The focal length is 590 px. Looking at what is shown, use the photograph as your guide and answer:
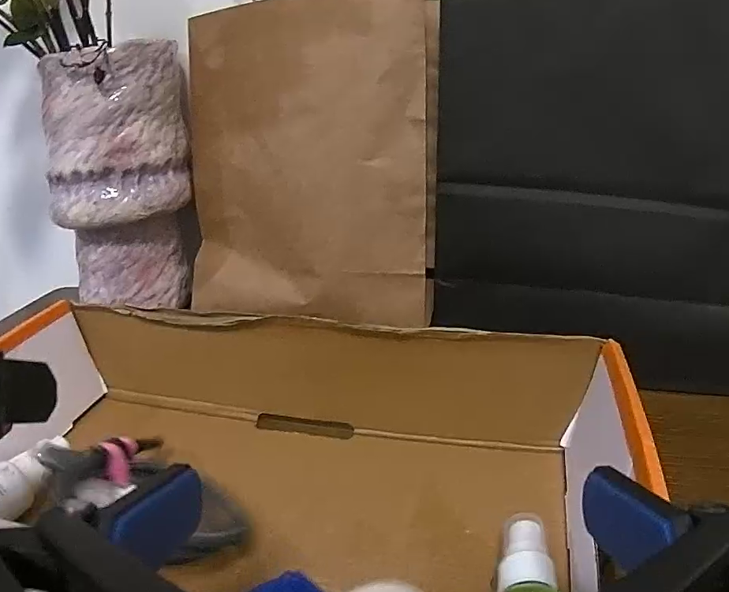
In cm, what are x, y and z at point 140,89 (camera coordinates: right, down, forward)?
(-17.6, -16.3, 41.8)

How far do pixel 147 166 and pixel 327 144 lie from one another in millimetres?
147

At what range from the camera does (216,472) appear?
11.64 inches

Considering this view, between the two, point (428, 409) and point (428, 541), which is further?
point (428, 409)

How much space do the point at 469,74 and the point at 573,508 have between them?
0.825 feet

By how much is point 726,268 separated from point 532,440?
17.0 cm

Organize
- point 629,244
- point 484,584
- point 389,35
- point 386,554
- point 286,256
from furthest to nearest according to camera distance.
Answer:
point 286,256 > point 389,35 > point 629,244 > point 386,554 > point 484,584

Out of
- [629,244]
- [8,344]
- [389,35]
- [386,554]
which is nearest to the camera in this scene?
[386,554]

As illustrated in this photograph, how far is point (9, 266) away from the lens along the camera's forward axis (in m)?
0.657

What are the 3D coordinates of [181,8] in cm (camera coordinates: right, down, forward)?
(-17.2, -26.8, 47.9)

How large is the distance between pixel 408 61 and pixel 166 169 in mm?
211

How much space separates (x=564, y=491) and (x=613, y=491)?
0.570 feet

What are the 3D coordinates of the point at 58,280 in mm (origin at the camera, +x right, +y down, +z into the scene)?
(-367, -23, 636)

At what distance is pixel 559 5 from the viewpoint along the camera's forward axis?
306 mm

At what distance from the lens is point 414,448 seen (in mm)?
310

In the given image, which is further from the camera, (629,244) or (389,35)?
(389,35)

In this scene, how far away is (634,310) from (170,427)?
0.982ft

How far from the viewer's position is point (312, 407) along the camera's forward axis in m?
0.329

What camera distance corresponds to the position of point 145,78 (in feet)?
1.375

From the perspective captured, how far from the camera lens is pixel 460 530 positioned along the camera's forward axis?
250 millimetres

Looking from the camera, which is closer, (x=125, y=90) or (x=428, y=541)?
(x=428, y=541)

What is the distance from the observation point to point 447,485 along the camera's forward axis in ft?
0.920

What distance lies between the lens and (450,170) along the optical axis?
0.357 metres
